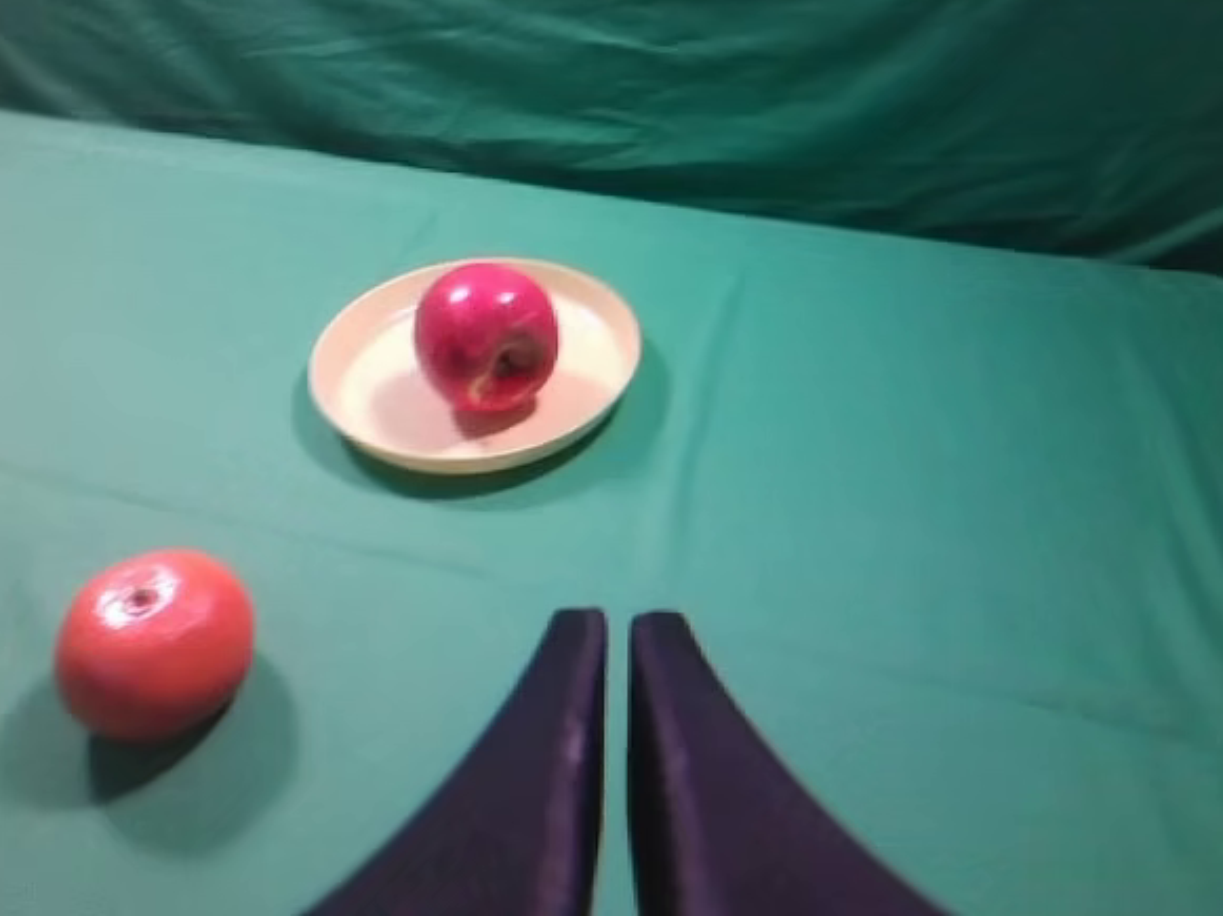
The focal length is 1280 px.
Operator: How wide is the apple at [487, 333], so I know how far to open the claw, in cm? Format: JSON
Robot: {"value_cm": 6.8}
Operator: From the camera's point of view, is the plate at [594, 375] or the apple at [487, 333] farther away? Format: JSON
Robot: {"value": "plate"}
